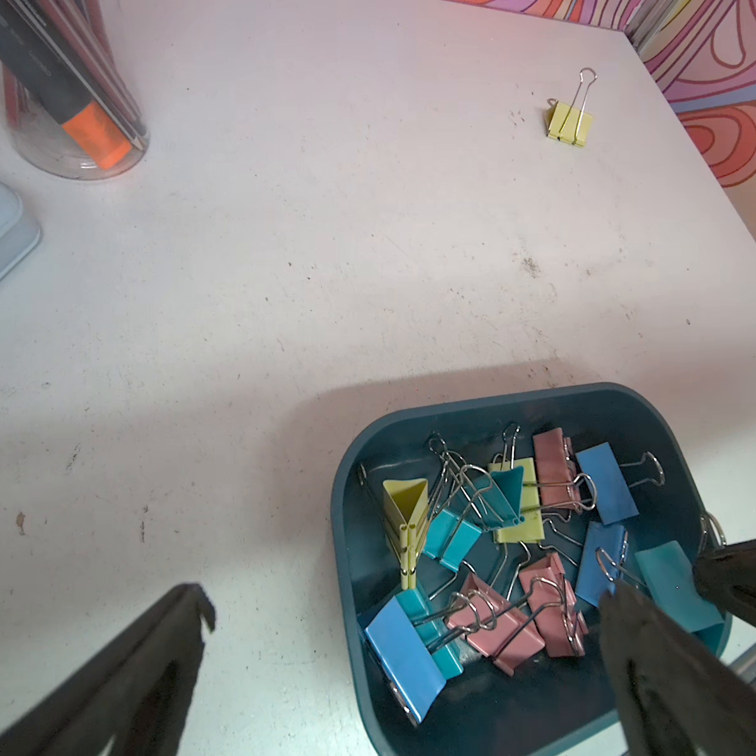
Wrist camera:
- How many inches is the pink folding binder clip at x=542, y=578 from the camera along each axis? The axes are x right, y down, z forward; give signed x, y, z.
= (3.4, 4.6, 10.1)
